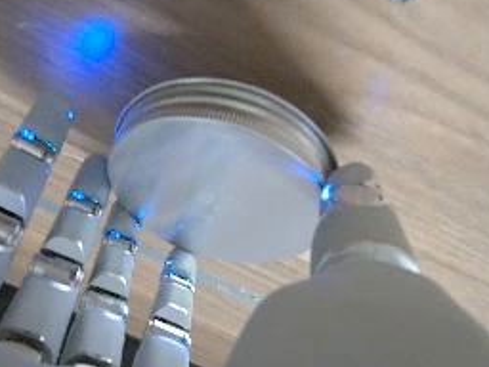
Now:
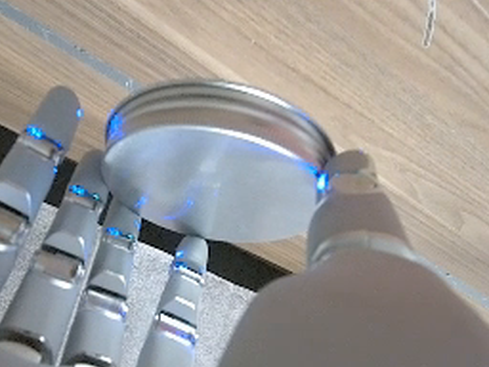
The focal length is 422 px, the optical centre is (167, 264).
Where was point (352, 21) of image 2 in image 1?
out of view
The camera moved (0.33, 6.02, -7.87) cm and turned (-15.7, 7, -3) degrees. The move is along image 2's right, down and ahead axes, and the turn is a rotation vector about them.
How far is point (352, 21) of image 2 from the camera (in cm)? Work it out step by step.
Same point in image 1: out of view, so can't triangulate
Estimated depth: about 22.6 cm
